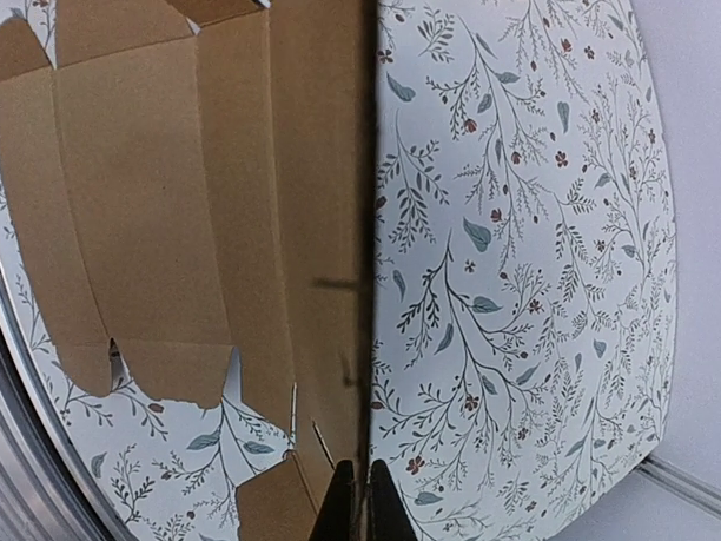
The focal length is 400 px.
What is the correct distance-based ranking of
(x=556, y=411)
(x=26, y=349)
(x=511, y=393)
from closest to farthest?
(x=26, y=349)
(x=511, y=393)
(x=556, y=411)

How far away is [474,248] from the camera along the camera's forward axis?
0.319 metres

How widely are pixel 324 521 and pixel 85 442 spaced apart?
0.273 m

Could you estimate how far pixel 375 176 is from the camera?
11.22 inches

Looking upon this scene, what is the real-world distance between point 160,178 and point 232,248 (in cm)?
6.5

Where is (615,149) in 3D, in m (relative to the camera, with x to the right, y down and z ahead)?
(0.283, -0.134, 0.370)

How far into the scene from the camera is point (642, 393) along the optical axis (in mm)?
454

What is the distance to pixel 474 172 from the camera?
311mm

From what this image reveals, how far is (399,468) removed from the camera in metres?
0.325

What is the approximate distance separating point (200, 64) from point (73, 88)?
0.090 meters

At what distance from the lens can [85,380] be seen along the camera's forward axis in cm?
23.1

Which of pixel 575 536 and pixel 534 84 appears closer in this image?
pixel 534 84

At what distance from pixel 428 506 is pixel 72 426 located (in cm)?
32.4

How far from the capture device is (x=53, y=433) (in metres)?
0.227

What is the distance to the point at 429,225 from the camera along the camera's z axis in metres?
0.303

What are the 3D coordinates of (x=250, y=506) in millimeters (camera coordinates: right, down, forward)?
(-88, 190, 278)

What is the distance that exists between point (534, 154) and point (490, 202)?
0.225ft

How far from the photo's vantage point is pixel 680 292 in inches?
17.78

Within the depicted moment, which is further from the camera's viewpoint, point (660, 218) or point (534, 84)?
point (660, 218)

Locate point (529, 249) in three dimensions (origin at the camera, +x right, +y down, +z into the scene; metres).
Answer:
(0.152, -0.019, 0.340)

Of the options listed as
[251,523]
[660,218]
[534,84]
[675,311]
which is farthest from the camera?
[675,311]

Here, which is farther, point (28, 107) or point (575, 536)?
point (575, 536)
